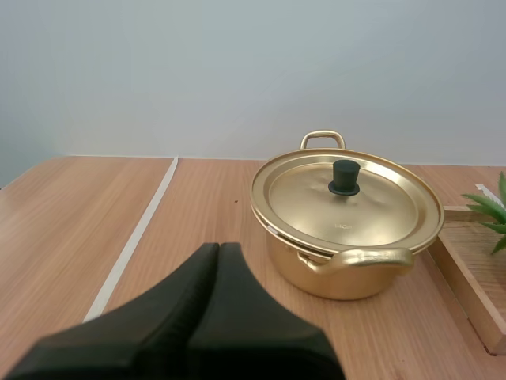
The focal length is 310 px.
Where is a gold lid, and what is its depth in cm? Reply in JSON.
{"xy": [394, 211], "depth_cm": 26.3}
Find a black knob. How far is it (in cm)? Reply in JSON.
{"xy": [346, 169], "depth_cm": 26.7}
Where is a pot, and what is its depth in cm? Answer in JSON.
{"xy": [346, 217], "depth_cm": 25.2}
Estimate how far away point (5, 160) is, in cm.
50.8
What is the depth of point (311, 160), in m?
0.339
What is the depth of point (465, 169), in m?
0.475
